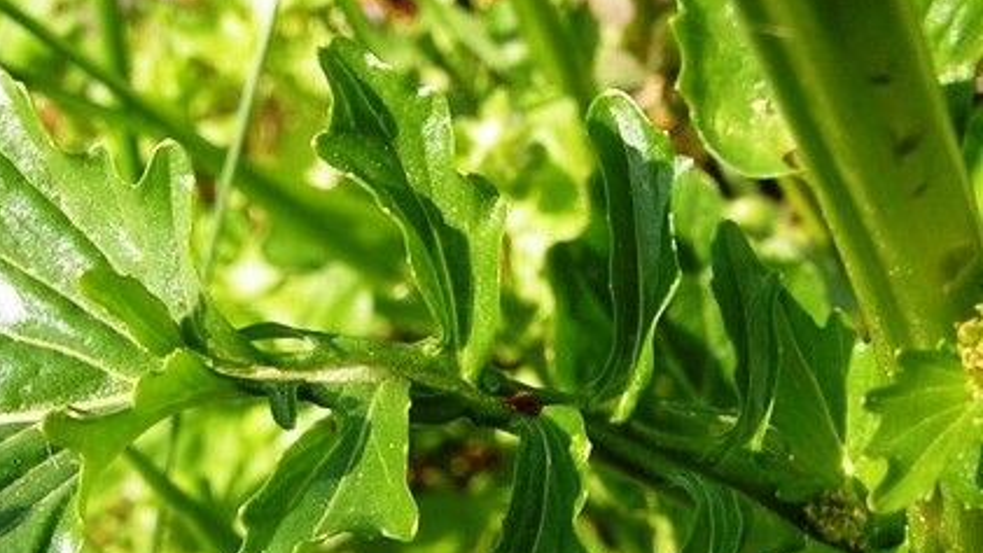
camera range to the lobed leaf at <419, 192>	193 millimeters.
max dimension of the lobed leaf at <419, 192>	20 millimeters.
